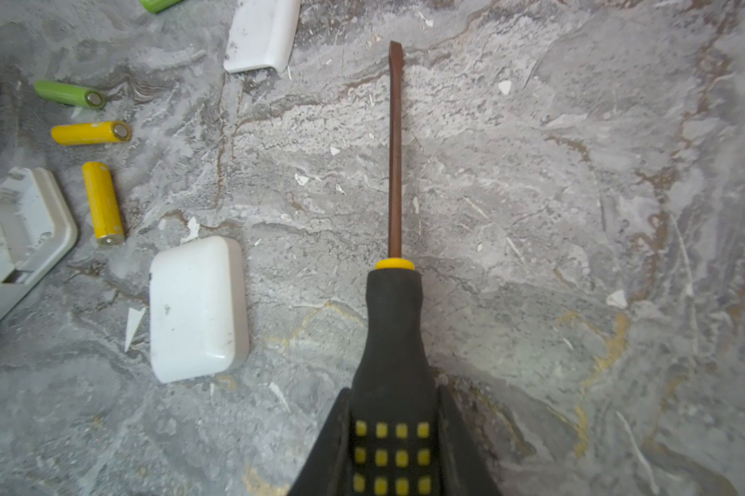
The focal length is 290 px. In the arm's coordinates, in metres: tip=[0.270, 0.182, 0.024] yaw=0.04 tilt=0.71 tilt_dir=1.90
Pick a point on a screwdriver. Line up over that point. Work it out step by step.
Screwdriver: at (395, 448)
Going straight down, the gripper lands at: (387, 402)
Error right in the picture ≈ 0.007 m
Error up in the picture ≈ -0.003 m
Picture right, in the arm's axes = (cos(yaw), sin(yaw)) = (cos(0.04), sin(0.04)) = (0.999, 0.040)
Picture up, in the arm's axes = (-sin(yaw), cos(yaw)) = (-0.040, 0.999)
Move = error right · picture right + error up · picture up = 0.007 · (0.999, 0.040) + (-0.003) · (-0.040, 0.999) = (0.007, -0.003) m
Goal = tip + move = (0.270, 0.182) + (0.007, -0.003) = (0.277, 0.179) m
Distance to move = √(0.007² + (-0.003)²) = 0.008 m
Already lined up (within 0.02 m)? 0.008 < 0.02, so yes
